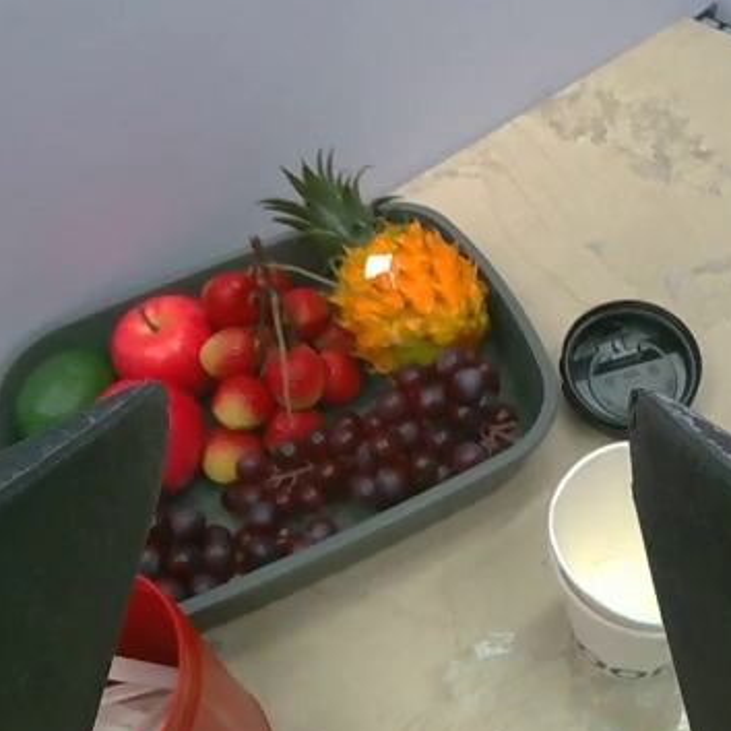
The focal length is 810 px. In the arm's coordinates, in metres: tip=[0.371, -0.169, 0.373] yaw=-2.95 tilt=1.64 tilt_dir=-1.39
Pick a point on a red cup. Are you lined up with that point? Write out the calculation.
Red cup: pixel (215, 719)
Spot straight below the gripper: below the picture
Error right in the picture ~ -0.121 m
Error up in the picture ~ 0.024 m
Picture right, in the arm's axes = (cos(yaw), sin(yaw)) = (cos(-2.95), sin(-2.95)) = (-0.982, -0.190)
Picture up, in the arm's axes = (-sin(yaw), cos(yaw)) = (0.190, -0.982)
Move = error right * picture right + error up * picture up = -0.121 * (-0.982, -0.190) + 0.024 * (0.190, -0.982) = (0.123, -0.001) m
New position = tip + move = (0.371, -0.169) + (0.123, -0.001) = (0.494, -0.170) m
Length of the move = sqrt(0.123**2 + (-0.001)**2) = 0.123 m
Lined up (within 0.02 m)? 0.123 >= 0.02, so no
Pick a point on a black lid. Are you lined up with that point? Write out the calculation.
Black lid: pixel (628, 345)
Spot straight below the gripper: below the picture
Error right in the picture ~ 0.104 m
Error up in the picture ~ 0.277 m
Picture right, in the arm's axes = (cos(yaw), sin(yaw)) = (cos(-2.95), sin(-2.95)) = (-0.982, -0.190)
Picture up, in the arm's axes = (-sin(yaw), cos(yaw)) = (0.190, -0.982)
Move = error right * picture right + error up * picture up = 0.104 * (-0.982, -0.190) + 0.277 * (0.190, -0.982) = (-0.049, -0.292) m
New position = tip + move = (0.371, -0.169) + (-0.049, -0.292) = (0.322, -0.461) m
Length of the move = sqrt((-0.049)**2 + (-0.292)**2) = 0.296 m
Lined up (within 0.02 m)? 0.296 >= 0.02, so no
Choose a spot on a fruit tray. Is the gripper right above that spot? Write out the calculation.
Fruit tray: pixel (511, 347)
Spot straight below the gripper: below the picture
Error right in the picture ~ 0.022 m
Error up in the picture ~ 0.270 m
Picture right, in the arm's axes = (cos(yaw), sin(yaw)) = (cos(-2.95), sin(-2.95)) = (-0.982, -0.190)
Picture up, in the arm's axes = (-sin(yaw), cos(yaw)) = (0.190, -0.982)
Move = error right * picture right + error up * picture up = 0.022 * (-0.982, -0.190) + 0.270 * (0.190, -0.982) = (0.030, -0.269) m
New position = tip + move = (0.371, -0.169) + (0.030, -0.269) = (0.401, -0.438) m
Length of the move = sqrt(0.030**2 + (-0.269)**2) = 0.271 m
Lined up (within 0.02 m)? 0.271 >= 0.02, so no
